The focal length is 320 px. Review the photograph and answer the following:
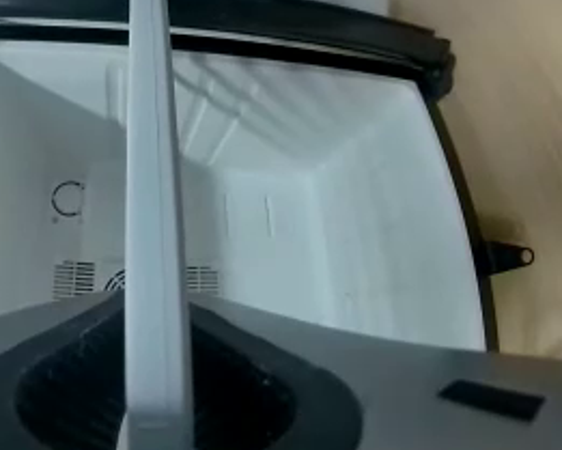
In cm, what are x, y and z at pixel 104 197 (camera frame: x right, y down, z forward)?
(-21.1, -2.7, 36.0)

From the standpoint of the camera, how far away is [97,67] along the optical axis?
204mm

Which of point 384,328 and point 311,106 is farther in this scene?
point 384,328

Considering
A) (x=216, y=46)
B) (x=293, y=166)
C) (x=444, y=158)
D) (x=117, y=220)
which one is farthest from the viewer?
(x=293, y=166)

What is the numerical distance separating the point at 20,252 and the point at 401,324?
397mm

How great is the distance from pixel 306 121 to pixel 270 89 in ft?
0.242

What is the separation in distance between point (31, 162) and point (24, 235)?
8.2cm

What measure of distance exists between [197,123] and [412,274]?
0.264 m

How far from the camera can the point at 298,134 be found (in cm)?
36.4

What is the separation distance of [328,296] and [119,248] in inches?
10.63

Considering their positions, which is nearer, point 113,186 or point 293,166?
point 113,186

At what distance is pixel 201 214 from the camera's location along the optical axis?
0.405m

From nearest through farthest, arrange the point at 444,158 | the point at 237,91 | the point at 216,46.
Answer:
the point at 216,46 → the point at 237,91 → the point at 444,158

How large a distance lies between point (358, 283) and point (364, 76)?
23.6 centimetres

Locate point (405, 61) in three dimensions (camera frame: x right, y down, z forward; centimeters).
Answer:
(13.1, -14.8, 30.7)

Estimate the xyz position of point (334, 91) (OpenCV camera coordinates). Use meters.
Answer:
(0.056, -0.121, 0.304)

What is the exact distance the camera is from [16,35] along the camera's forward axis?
159 millimetres

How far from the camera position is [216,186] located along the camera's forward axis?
0.418 meters

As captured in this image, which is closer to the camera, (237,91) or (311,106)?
(237,91)

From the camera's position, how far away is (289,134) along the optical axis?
14.22 inches

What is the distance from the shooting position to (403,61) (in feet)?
1.006

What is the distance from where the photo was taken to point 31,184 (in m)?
0.281

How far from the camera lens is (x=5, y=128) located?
0.666 ft
